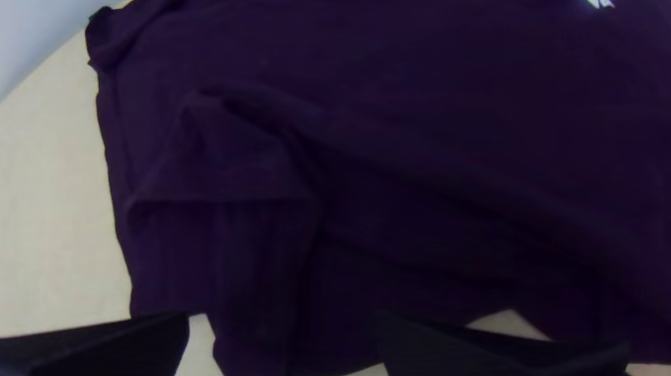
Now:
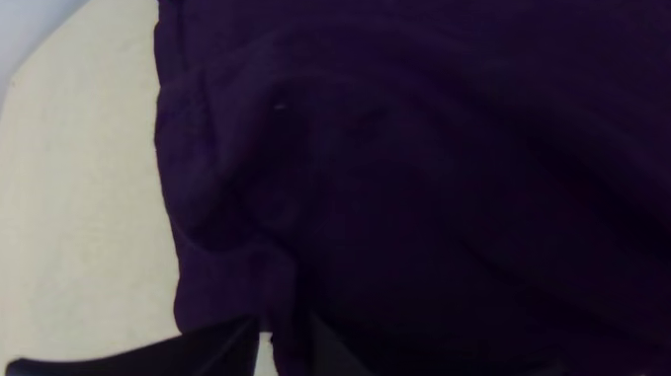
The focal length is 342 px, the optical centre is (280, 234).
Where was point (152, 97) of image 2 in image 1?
[101, 154]
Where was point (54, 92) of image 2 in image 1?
[15, 152]
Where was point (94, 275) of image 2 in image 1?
[65, 302]
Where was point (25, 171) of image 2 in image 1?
out of view
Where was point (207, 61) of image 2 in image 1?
[139, 125]
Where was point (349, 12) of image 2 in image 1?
[240, 78]
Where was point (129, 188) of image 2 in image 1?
[88, 229]
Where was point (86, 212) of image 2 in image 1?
[54, 252]
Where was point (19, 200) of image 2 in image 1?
out of view
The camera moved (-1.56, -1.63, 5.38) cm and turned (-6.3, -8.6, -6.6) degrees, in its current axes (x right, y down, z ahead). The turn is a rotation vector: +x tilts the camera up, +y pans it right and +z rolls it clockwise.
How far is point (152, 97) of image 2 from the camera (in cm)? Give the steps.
Same point in image 1: (101, 154)
Lens distortion: too large to triangulate
Estimated depth ≈ 18.6 cm
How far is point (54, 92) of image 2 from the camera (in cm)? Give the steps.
Same point in image 1: (15, 152)
Lens distortion: too large to triangulate
Estimated depth ≈ 25.2 cm
